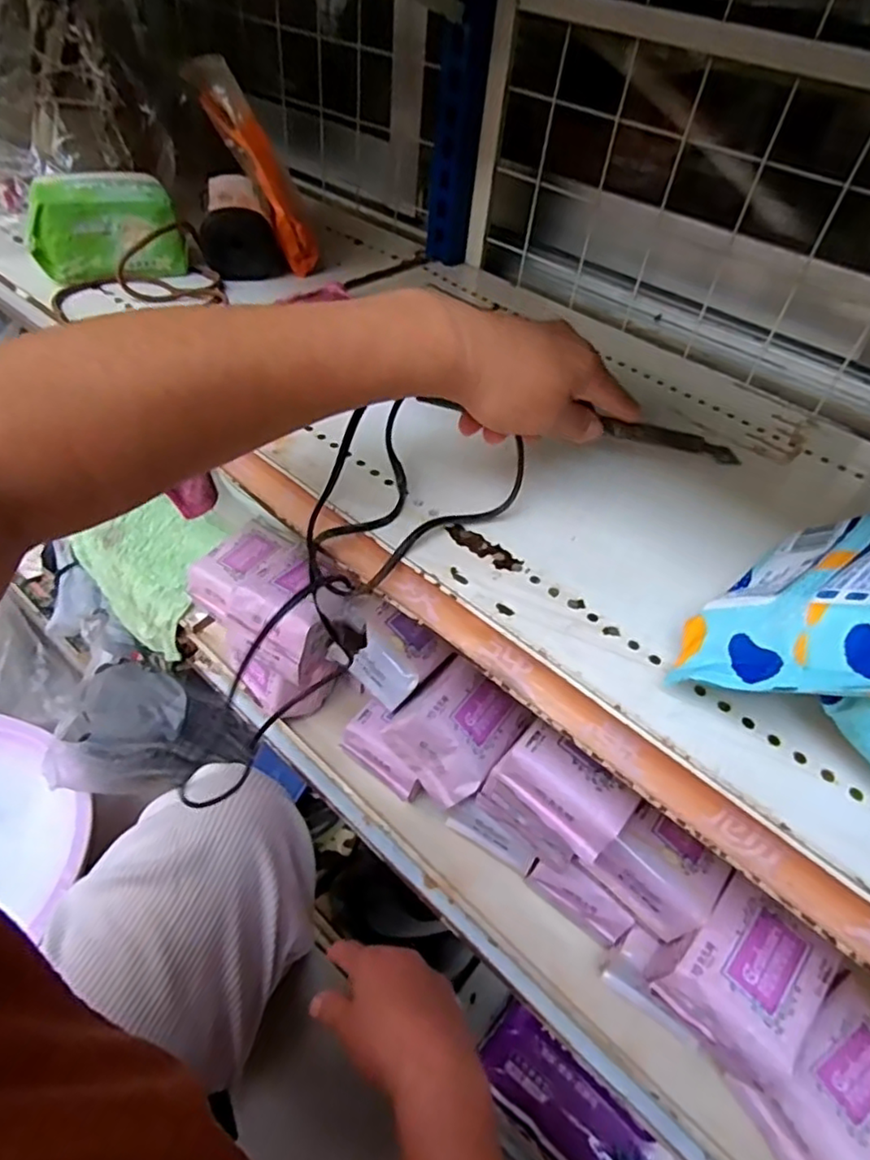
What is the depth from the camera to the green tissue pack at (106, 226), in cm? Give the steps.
Edges: (25, 239), (184, 239)
Real span across the view: about 13.6 cm
Span in pixels = 184 - 25 = 159 px
Focal length: about 640 px
Depth = focal length * real span / span in pixels = 640 * 13.6 / 159 = 54.7 cm
